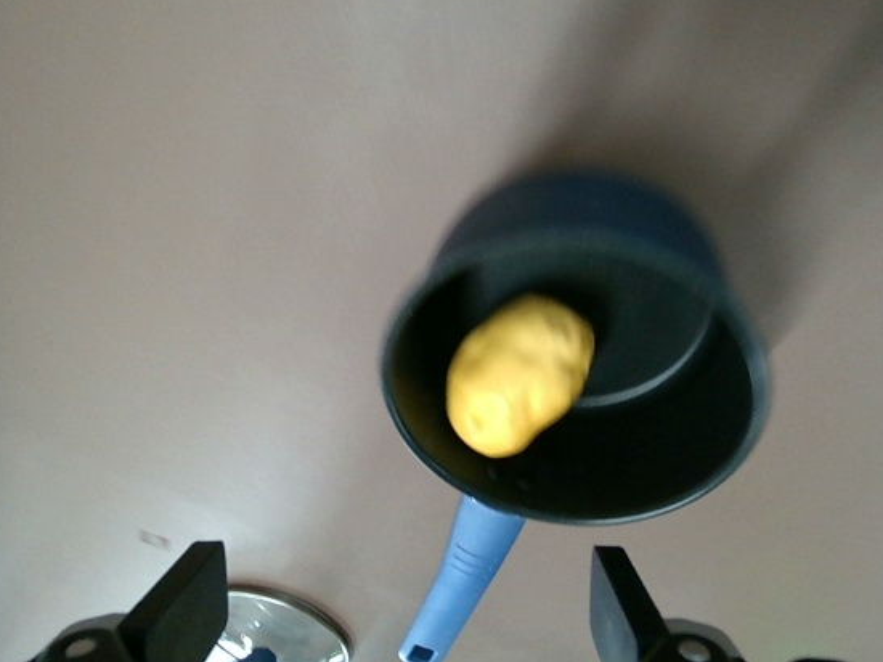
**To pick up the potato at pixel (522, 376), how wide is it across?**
8.7 centimeters.

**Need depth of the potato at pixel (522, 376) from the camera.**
30.5 centimeters.

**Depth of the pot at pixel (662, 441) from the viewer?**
33.6 centimeters.

